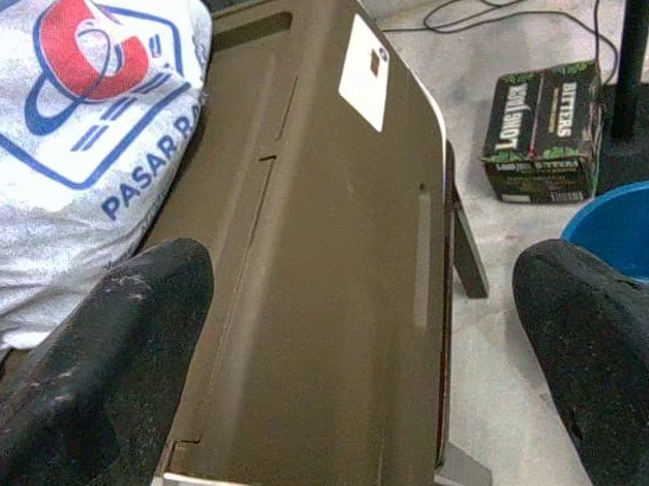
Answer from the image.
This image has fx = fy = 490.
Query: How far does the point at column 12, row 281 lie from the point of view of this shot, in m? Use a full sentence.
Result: The point at column 12, row 281 sits 0.28 m from the camera.
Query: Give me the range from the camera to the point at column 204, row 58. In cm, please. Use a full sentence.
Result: The estimated depth of the point at column 204, row 58 from the camera is 39 cm.
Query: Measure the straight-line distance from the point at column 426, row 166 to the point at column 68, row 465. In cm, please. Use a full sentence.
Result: In the real scene, the point at column 426, row 166 and the point at column 68, row 465 are separated by 41 cm, point to point.
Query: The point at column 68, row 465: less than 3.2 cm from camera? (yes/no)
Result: No
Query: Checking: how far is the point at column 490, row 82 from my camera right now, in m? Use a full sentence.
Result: The point at column 490, row 82 sits 1.16 m from the camera.
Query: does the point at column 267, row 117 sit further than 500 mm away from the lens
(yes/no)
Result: No
